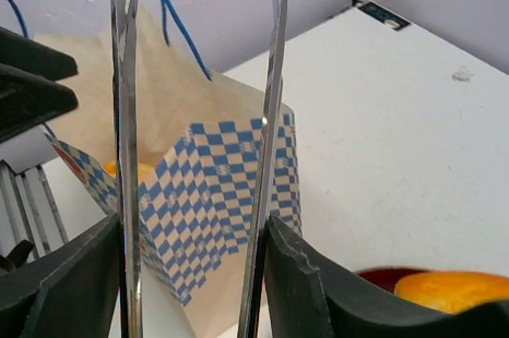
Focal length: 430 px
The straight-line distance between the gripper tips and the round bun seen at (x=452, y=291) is 0.37 meters.
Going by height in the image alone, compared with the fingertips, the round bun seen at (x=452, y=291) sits lower.
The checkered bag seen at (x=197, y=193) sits 0.20 meters from the gripper's fingertips.
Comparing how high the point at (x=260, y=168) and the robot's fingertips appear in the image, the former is higher.
